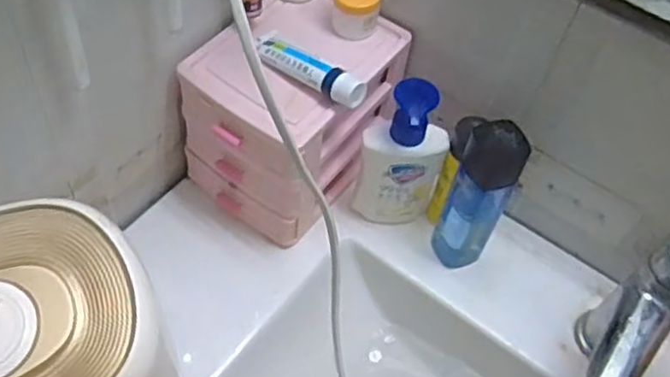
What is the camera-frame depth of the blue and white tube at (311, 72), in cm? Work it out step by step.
Edges: (257, 40), (363, 100)
Physical size across the view ~ 9.9 cm
Apparent size = sqrt((363 - 257)**2 + (100 - 40)**2) = 122 px
Focal length ~ 680 px
Depth = focal length * physical size / apparent size = 680 * 9.9 / 122 = 55.2 cm
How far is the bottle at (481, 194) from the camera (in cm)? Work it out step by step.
Edges: (506, 119), (440, 262)
Physical size across the view ~ 13.3 cm
Apparent size = sqrt((506 - 440)**2 + (262 - 119)**2) = 157 px
Depth = focal length * physical size / apparent size = 680 * 13.3 / 157 = 57.6 cm
